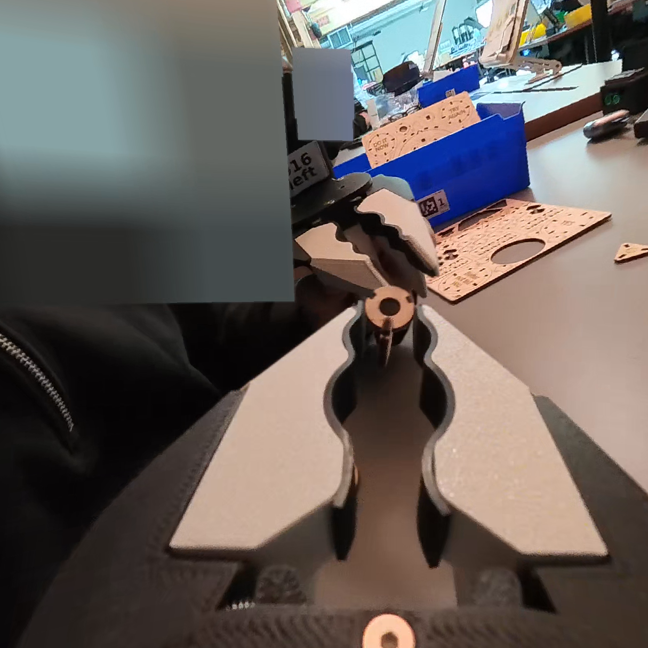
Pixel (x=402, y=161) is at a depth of 538 mm.
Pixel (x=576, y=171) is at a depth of 521 mm.
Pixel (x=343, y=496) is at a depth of 70 mm.
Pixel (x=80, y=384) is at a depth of 290 mm.
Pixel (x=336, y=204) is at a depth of 287 mm.
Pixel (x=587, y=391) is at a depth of 221 mm.
